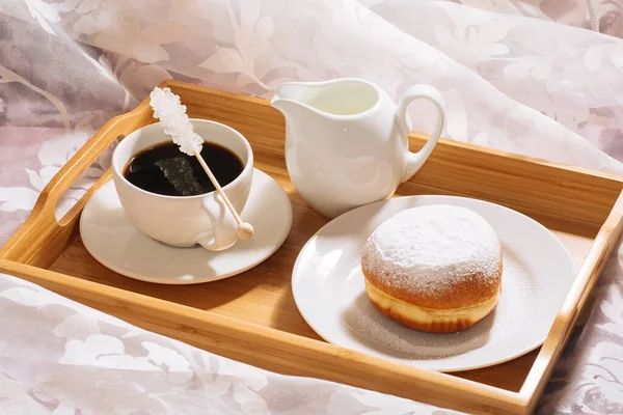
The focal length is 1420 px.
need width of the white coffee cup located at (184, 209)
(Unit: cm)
I'd put it at 8.8 centimetres.
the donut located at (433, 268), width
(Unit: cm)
8.7 centimetres wide.
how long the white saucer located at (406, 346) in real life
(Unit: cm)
Roughly 17.6 centimetres at its longest.
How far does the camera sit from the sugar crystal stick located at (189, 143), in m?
Its depth is about 0.937 metres.
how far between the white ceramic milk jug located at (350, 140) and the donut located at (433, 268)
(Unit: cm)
Approximately 12.6 centimetres.
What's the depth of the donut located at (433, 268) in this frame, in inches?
Roughly 34.3 inches from the viewpoint.
